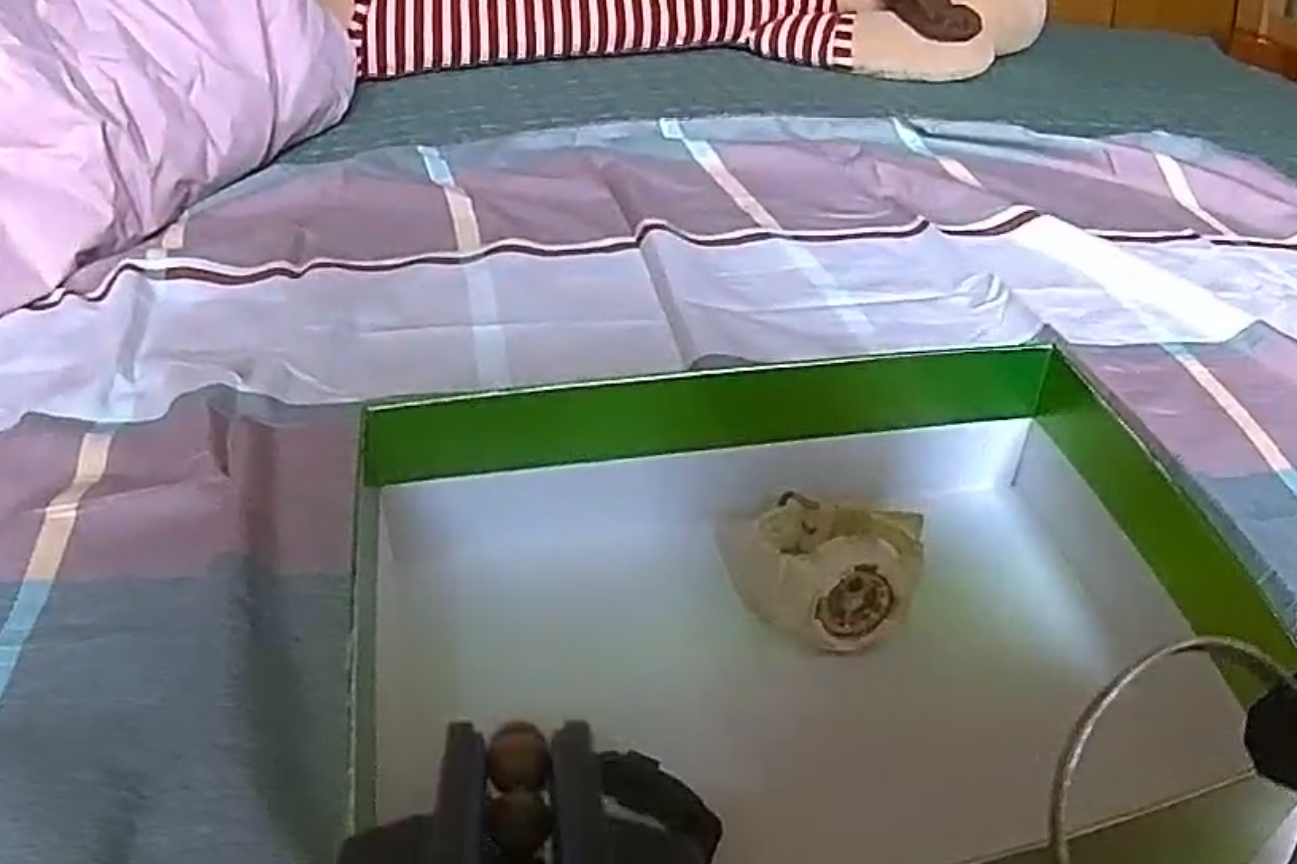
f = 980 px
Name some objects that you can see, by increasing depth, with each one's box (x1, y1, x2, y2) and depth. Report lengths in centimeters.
1. beige pouch: [719, 492, 923, 654], 31.4 cm
2. gold brooch: [813, 563, 899, 641], 32.4 cm

